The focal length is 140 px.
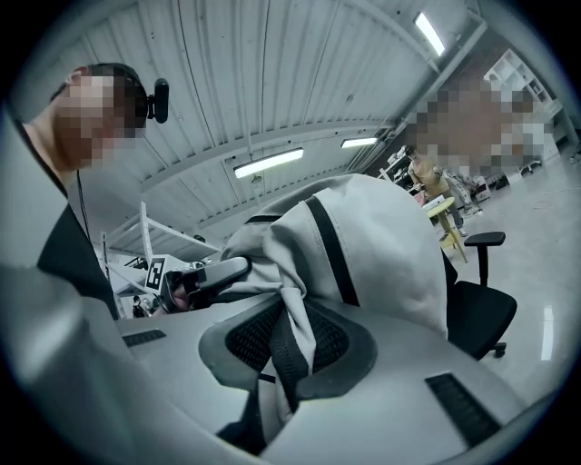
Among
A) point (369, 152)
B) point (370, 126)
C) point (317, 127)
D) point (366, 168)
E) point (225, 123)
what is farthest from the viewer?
point (366, 168)

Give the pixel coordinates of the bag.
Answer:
[363,244]

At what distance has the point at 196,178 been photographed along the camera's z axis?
2033 millimetres

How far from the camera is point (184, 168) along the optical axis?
1548 mm

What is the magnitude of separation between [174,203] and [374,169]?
601.6 cm

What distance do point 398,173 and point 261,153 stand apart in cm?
377.5

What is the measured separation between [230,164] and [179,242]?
154.8 cm

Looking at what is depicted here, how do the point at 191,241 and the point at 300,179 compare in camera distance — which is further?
the point at 300,179

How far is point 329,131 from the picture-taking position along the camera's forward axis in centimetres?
229.0

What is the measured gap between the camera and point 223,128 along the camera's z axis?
1.51 metres

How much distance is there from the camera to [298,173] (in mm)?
3655

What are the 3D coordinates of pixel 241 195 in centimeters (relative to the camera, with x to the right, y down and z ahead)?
(-125.9, -83.5, 332.8)

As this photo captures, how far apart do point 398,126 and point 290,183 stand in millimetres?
3668

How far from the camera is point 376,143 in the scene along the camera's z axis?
342.2cm

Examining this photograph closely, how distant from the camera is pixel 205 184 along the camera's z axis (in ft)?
7.55

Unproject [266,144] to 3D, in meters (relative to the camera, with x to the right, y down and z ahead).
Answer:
(-0.395, -1.326, 1.960)

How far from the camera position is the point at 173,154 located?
55.28 inches

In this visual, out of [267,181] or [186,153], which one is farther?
[267,181]
